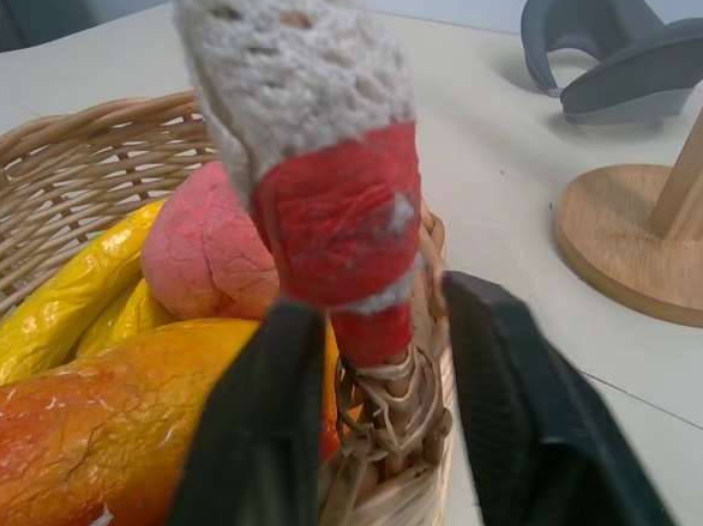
Which is the far one, pixel (161, 292) or pixel (378, 343)? Reply in plain English.
Depth comparison of pixel (161, 292) and pixel (378, 343): the farther is pixel (161, 292).
Depth of pixel (46, 253) from the viewer? Roughly is fine. Reply in plain English.
From the lens, pixel (46, 253) is about 8 inches away.
I'd like to know which is nearer the camera: pixel (154, 502) or pixel (406, 361). Reply in plain English.
Comparing how far pixel (154, 502) and pixel (406, 361) are from the camera, the nearer is pixel (406, 361).
